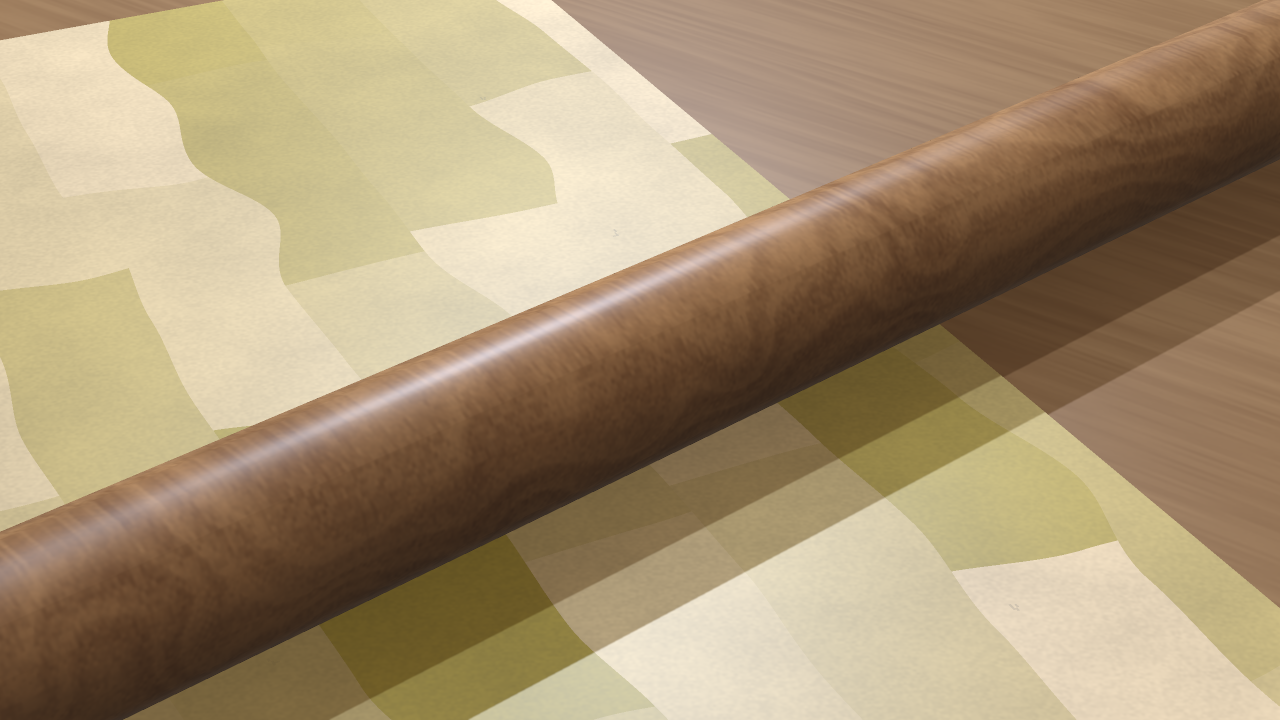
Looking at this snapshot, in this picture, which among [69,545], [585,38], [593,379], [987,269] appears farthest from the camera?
[585,38]

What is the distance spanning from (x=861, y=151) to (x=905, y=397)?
0.08 metres

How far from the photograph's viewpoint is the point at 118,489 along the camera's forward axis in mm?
278

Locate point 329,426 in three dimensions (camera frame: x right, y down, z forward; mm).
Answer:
(-37, 8, 289)

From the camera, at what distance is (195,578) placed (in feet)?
0.89

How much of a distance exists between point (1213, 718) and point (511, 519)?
8.7 cm

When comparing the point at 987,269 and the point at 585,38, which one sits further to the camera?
the point at 585,38

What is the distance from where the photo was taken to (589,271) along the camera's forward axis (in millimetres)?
374

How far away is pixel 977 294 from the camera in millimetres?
350

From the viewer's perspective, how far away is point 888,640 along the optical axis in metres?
0.29

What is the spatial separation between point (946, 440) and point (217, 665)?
0.11 meters

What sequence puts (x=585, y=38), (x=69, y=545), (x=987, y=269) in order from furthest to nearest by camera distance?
1. (x=585, y=38)
2. (x=987, y=269)
3. (x=69, y=545)

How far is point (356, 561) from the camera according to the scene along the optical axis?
0.28 metres

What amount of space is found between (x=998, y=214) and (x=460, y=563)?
9.5cm

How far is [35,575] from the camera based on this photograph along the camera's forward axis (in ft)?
0.87

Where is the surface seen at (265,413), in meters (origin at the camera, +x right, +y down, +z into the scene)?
(-0.052, 0.007, 0.339)

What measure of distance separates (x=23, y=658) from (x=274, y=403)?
86 millimetres

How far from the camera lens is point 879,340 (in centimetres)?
33.8

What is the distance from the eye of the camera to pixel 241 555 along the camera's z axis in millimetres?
276

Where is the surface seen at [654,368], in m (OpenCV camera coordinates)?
(0.002, 0.001, 0.311)

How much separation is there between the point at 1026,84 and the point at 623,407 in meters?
0.15

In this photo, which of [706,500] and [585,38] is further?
[585,38]

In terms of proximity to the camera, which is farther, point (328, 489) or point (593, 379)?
point (593, 379)
